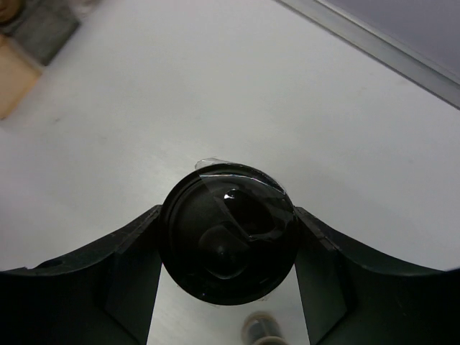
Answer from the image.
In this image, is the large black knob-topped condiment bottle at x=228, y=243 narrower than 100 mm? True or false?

True

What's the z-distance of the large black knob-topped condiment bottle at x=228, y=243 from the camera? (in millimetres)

116 mm

